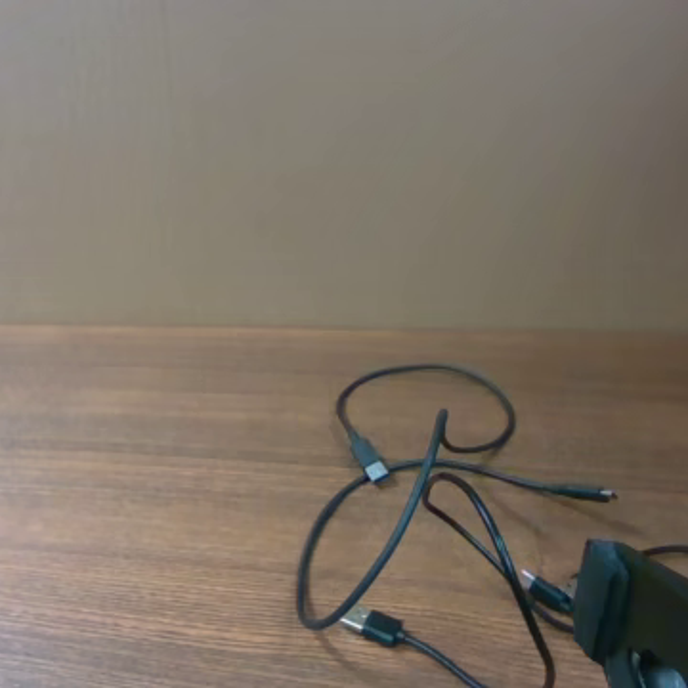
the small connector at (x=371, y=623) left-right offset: Right 3.8 centimeters.
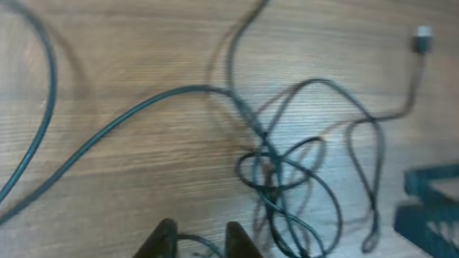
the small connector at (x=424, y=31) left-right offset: Right 24.3 centimeters.
